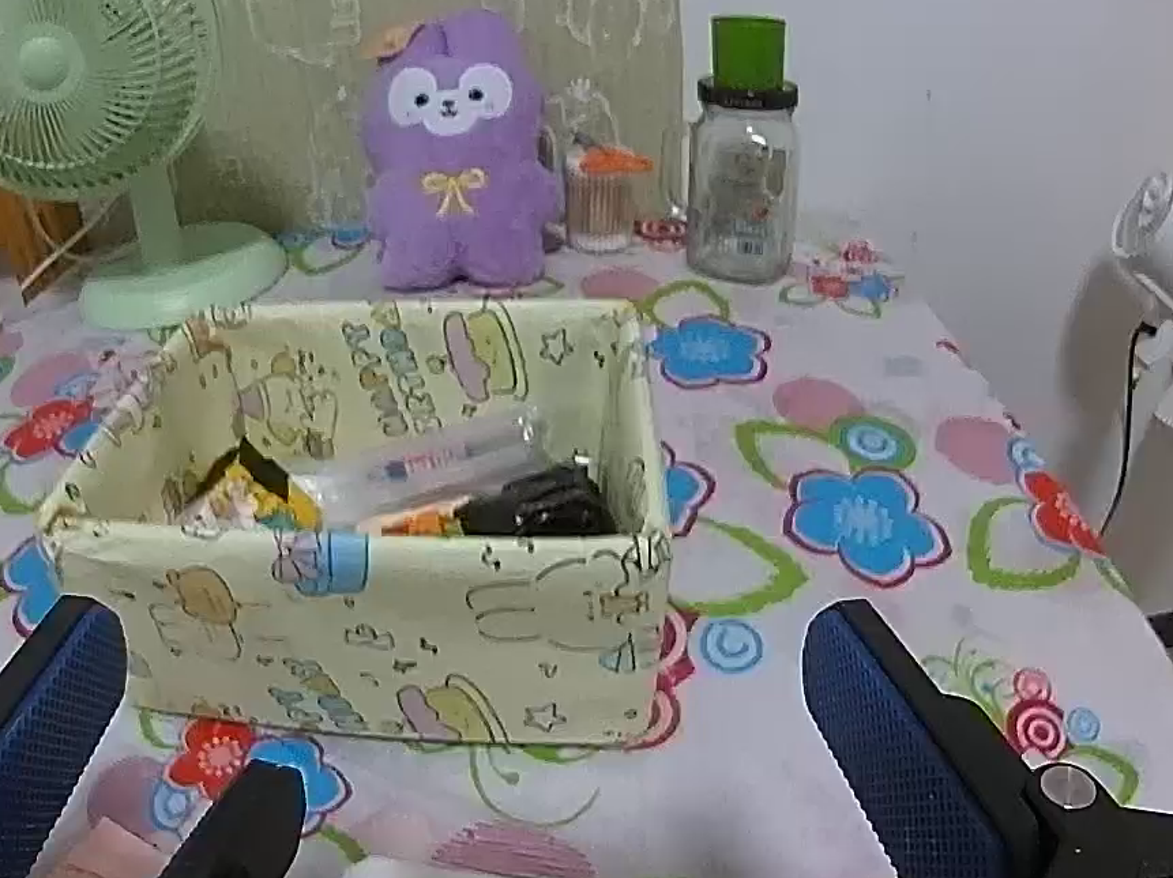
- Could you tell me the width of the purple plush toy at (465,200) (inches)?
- 4.9 inches
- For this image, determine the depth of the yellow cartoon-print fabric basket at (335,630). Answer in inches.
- 9.5 inches
